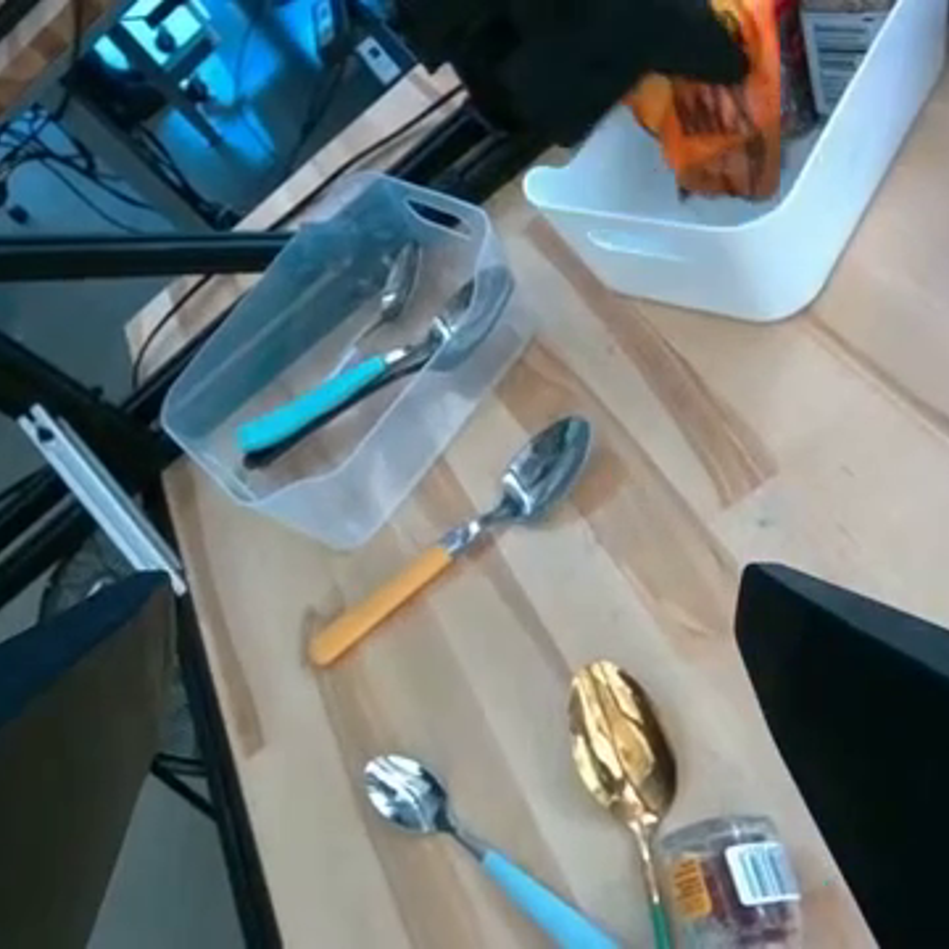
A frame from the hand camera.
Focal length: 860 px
Query: What's the horizontal direction, as seen in this image, that the spice jar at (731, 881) should be moved to line up with the gripper?
Result: left
Query: Quick one: in the image, is the handle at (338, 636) right of the spice jar or left of it?
Result: left
Query: When the handle is moved to the orange taco mix packet, is the motion up or down in the image?
Result: up
Query: Given that the orange taco mix packet won't move, must the handle go left or right to reach it?
Result: right
Query: Which direction on screen, down or up, brings the spice jar to the orange taco mix packet?
Result: up
Query: Along the gripper's pointing axis, does a displacement of 140 millimeters bring the fingertips beyond the plane level with the handle? Return a boolean.
Result: false
Query: The spice jar is fixed. To meet it, should the handle go farther from the camera or closer to the camera? Reply with one of those two words.
Result: closer
